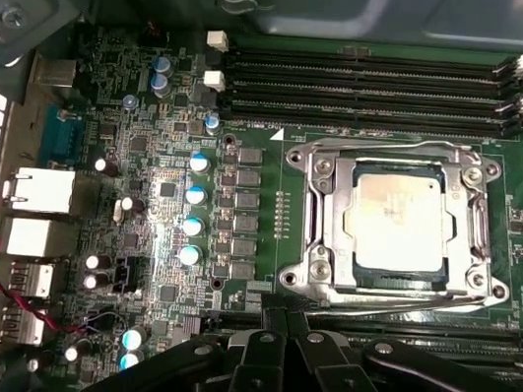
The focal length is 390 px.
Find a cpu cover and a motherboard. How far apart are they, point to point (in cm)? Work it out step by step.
Cpu cover: pixel (394, 153), depth ≈ 18.4 cm
Motherboard: pixel (173, 205), depth ≈ 18.0 cm
Difference in the image plane ≈ 10.6 cm
Depth difference = 18.4 - 18.0 = 0.4 cm
Straight-line distance = √(difference in the image plane² + depth difference²) = √(10.6² + 0.4²) = 10.6 cm
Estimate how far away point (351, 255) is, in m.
0.170
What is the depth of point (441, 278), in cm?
17.1
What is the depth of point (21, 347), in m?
0.159
